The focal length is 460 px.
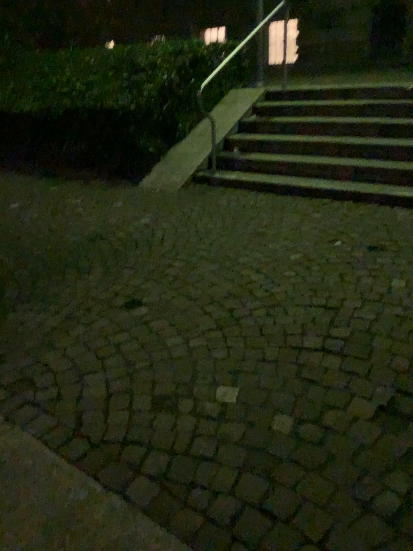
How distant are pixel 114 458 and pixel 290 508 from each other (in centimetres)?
60

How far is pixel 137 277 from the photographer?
115 inches

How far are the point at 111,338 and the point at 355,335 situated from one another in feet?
3.91

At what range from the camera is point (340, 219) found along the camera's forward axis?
3637 mm

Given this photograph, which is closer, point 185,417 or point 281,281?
point 185,417

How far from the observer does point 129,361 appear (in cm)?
209

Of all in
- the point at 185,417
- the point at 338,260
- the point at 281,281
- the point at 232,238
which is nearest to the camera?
the point at 185,417

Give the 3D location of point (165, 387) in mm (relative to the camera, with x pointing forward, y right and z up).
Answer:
(1887, -166, -489)

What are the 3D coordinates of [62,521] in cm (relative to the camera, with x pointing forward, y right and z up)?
(134, -42, -74)

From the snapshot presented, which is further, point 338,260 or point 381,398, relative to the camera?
point 338,260

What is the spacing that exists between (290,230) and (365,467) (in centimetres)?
227

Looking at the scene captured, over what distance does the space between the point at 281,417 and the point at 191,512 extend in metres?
0.51

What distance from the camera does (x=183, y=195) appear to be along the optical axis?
4.72 meters

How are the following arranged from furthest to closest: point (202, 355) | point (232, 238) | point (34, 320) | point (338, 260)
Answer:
1. point (232, 238)
2. point (338, 260)
3. point (34, 320)
4. point (202, 355)

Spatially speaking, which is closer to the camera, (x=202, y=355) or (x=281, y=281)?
(x=202, y=355)

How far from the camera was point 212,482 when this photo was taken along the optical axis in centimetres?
144

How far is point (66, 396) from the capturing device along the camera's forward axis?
1.86 m

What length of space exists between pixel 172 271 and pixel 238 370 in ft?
3.72

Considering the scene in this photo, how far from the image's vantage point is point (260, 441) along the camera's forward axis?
160 centimetres

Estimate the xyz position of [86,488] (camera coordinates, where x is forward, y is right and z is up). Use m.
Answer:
(1.44, -0.38, -0.69)

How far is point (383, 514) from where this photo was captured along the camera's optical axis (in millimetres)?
1344

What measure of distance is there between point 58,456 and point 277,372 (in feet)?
3.05

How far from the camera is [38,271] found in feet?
10.3
